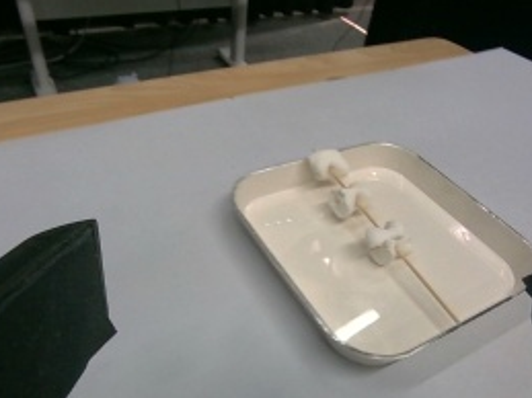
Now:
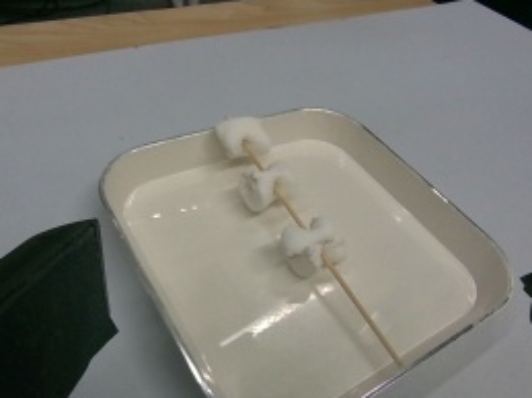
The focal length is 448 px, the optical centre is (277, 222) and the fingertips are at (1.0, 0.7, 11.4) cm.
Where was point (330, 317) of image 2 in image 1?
[403, 293]
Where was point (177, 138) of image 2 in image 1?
[280, 165]
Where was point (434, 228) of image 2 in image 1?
[478, 231]
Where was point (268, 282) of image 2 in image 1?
[355, 268]
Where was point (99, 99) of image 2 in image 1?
[212, 138]
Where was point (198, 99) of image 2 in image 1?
[285, 137]
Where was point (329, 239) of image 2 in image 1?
[401, 235]
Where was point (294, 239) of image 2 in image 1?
[375, 235]
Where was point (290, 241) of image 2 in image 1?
[372, 236]
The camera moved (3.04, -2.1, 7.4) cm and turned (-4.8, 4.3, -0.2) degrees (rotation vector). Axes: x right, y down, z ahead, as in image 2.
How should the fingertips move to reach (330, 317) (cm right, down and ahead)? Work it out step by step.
Same point in image 1: (403, 293)
Lens distortion: small
Without the rotation = (403, 293) rotated by (4.8, -4.3, 0.2) degrees = (366, 254)
Shift in y = 254 - 317 = -63 px
Pixels from centre = 254 - 222 = 32 px
Depth = (focal length * move down - pixels from centre * move ahead) / shift = (448 * (-2.1) - 32 * 7.4) / (-63) = (-940.8 - 236.8) / (-63) = -1177.6 / (-63) = 18.7 cm
Right of the camera = (x - centre x) * depth / focal length = (330 - 277) * 18.7 / 448 = 2.2 cm
Down from the camera = (y - centre y) * depth / focal length = (317 - 222) * 18.7 / 448 = 4.0 cm
Offset = (right, down, depth) - fingertips = (2.2, 4.0, 18.7) - (1.0, 0.7, 11.4) = (1.2, 3.3, 7.3) cm
Would closing now pinch that exact spot? no
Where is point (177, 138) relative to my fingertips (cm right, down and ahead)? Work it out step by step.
Same point in image 1: (280, 165)
Lens distortion: small
Without the rotation = (280, 165) rotated by (4.8, -4.3, 0.2) degrees = (246, 126)
Shift in x = 246 - 177 = 69 px
Pixels from centre = 246 - 277 = -31 px
Depth = (focal length * move right - pixels from centre * move ahead) / shift = (448 * 3.04 - (-31) * 7.4) / 69 = (1361.92 - (-229.4)) / 69 = 1591.32 / 69 = 23.1 cm
Right of the camera = (x - centre x) * depth / focal length = (177 - 277) * 23.1 / 448 = -5.2 cm
Down from the camera = (y - centre y) * depth / focal length = (138 - 222) * 23.1 / 448 = -4.3 cm
Offset = (right, down, depth) - fingertips = (-5.2, -4.3, 23.1) - (1.0, 0.7, 11.4) = (-6.2, -5.0, 11.7) cm
Would closing now pinch that exact spot? no
